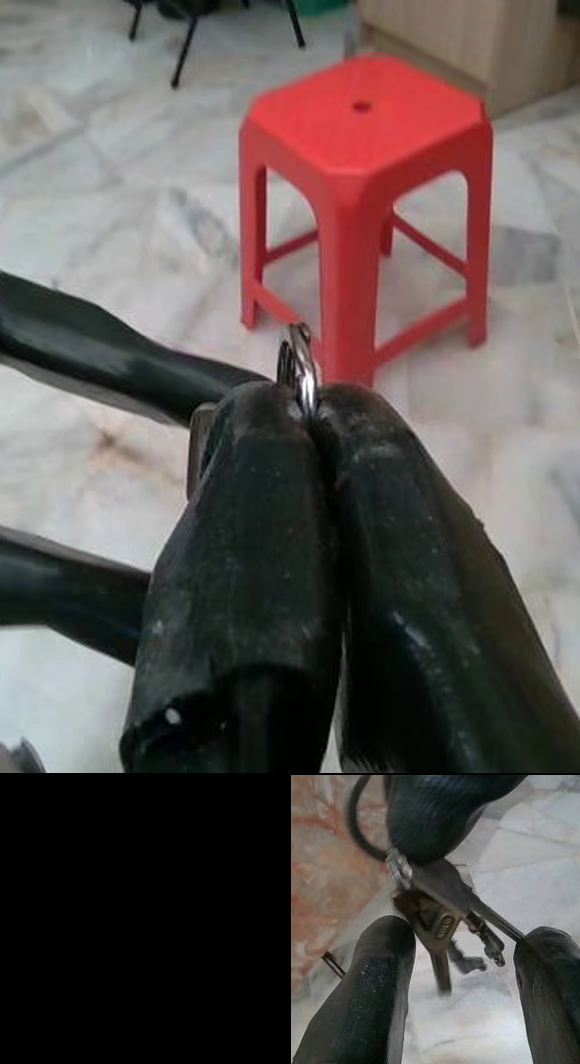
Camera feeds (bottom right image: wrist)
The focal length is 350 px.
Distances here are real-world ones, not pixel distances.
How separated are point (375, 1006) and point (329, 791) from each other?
0.806 meters

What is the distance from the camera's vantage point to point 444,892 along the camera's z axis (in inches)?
3.46

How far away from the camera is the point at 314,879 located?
0.808 metres

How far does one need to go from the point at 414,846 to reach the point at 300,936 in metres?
0.814

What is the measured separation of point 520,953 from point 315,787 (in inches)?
30.45

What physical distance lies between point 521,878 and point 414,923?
40.57 inches

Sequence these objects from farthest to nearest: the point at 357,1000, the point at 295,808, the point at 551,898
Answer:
the point at 551,898 → the point at 295,808 → the point at 357,1000

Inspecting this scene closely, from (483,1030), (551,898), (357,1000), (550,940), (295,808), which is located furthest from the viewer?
(551,898)

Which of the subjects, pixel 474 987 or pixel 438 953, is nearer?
pixel 438 953

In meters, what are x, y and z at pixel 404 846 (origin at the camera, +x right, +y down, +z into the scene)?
(-0.007, -0.016, 0.077)

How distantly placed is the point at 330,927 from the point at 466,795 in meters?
0.850

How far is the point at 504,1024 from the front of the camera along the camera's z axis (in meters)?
0.826

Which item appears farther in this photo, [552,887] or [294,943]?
[552,887]

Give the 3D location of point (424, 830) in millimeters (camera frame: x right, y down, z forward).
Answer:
(-2, -19, 73)

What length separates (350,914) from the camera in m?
0.904

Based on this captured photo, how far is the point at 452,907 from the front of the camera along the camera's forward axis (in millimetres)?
92

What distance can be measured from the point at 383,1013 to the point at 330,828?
0.806 metres

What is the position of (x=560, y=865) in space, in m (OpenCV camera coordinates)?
(0.377, -0.163, 1.042)

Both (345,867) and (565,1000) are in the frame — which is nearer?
(565,1000)

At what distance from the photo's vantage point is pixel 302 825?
0.755 m

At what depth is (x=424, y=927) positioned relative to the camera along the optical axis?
98 millimetres

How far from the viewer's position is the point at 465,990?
3.018ft

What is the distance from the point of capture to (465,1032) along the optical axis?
85.3 centimetres
